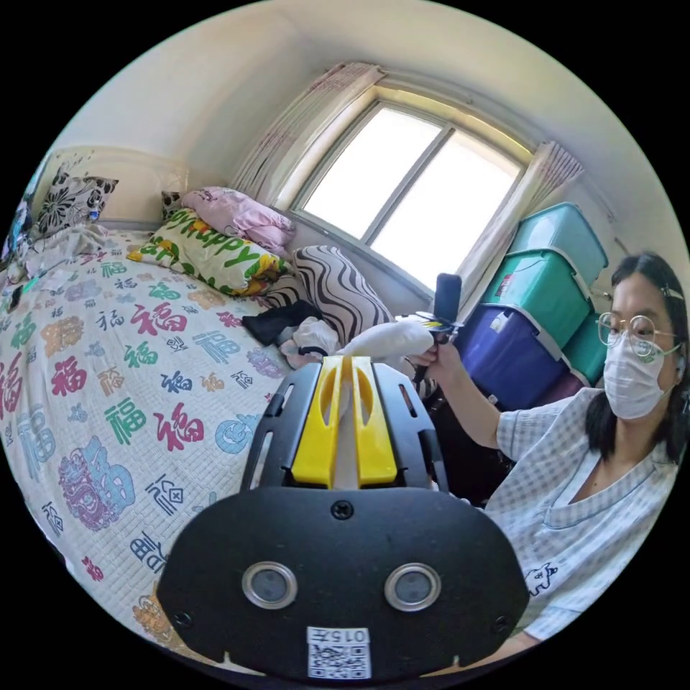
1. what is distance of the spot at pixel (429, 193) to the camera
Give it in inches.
45.8
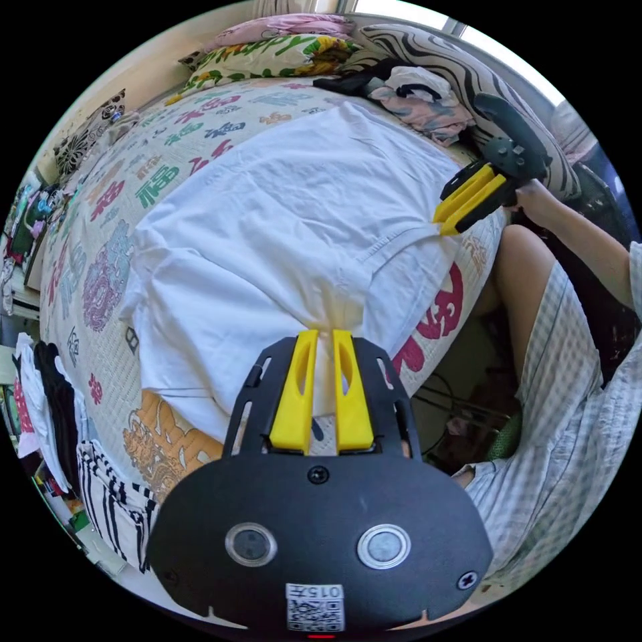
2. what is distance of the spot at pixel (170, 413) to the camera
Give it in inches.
4.7
